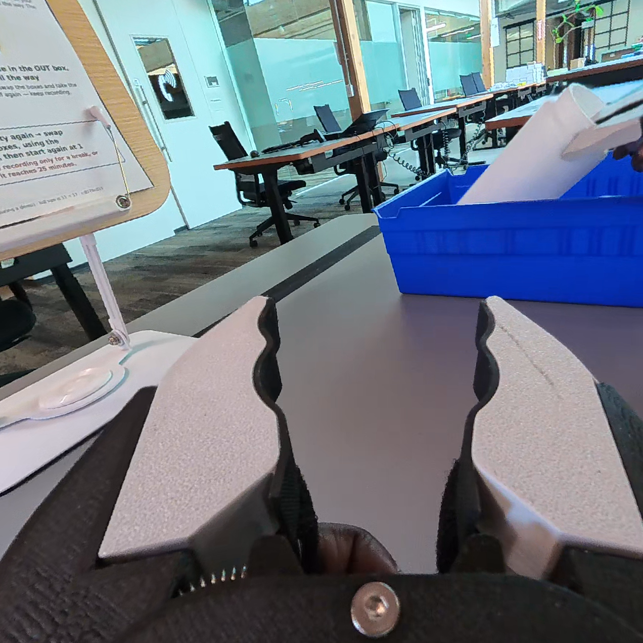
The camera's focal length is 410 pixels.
**Does the grey table @ (x=367, y=395) lie farther from the camera than the white stand @ (x=6, y=430)?**
No

**The bin @ (x=540, y=253) or pixel (x=619, y=180): which one is farther away from the camera?**
pixel (x=619, y=180)

**Who is nearer to the camera, the bottle @ (x=535, y=158) or pixel (x=273, y=172)?**
bottle @ (x=535, y=158)

**the camera and pixel (x=16, y=437) more than 910 mm apart?**
No

**How far away does pixel (x=427, y=491) sit from the point where this was shot in mm? Just the number.**
223

**Pixel (x=458, y=116) vs pixel (x=583, y=231): is the first one nearer the camera?**
No

